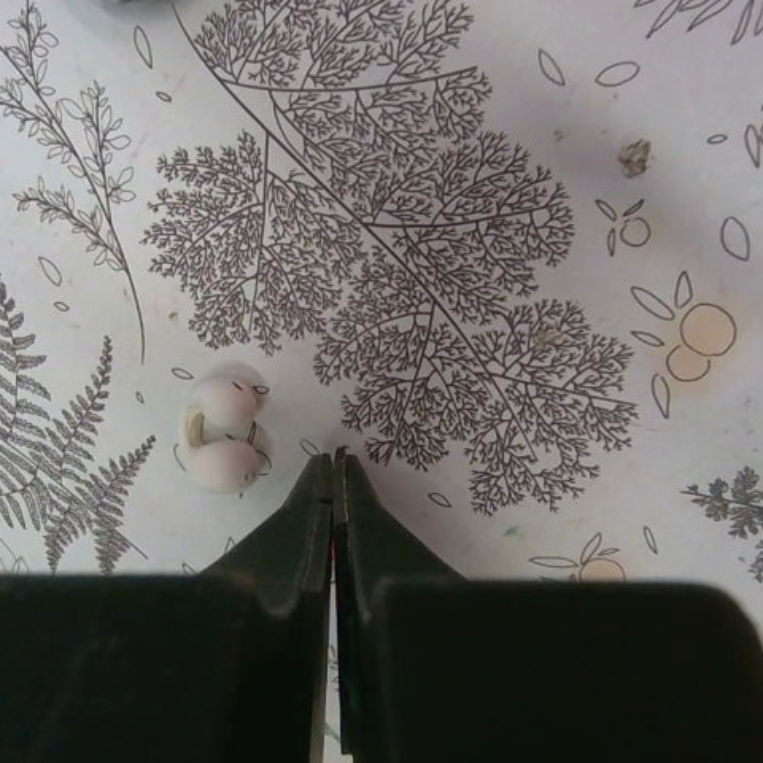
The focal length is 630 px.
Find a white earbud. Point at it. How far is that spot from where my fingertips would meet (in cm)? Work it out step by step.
Where the fingertips would meet: at (334, 469), depth ≈ 14.9 cm
White earbud: at (224, 468), depth ≈ 16.0 cm
Ahead = object depth - fingertip depth = 16.0 - 14.9 = 1.1 cm
Right of the fingertips ≈ -2.8 cm
Down from the fingertips ≈ 0.1 cm
Straight-line distance = √(ahead² + right² + down²) = √(1.1² + (-2.8)² + 0.1²) = 3.0 cm
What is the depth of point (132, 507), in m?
0.17
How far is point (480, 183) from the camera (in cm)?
12.8
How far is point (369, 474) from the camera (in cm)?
15.1
